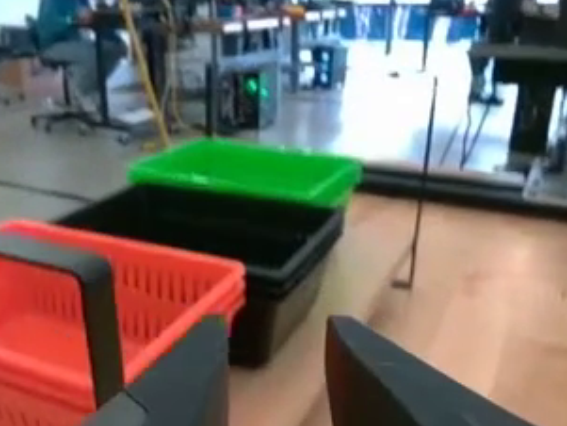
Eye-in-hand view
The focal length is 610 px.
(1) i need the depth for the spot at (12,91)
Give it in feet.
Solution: 17.5 feet
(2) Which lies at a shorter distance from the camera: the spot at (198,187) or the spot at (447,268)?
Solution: the spot at (198,187)
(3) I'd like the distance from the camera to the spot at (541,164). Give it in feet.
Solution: 2.6 feet
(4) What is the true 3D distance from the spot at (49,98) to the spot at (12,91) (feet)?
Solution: 1.4 feet
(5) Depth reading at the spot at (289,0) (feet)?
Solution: 14.8 feet
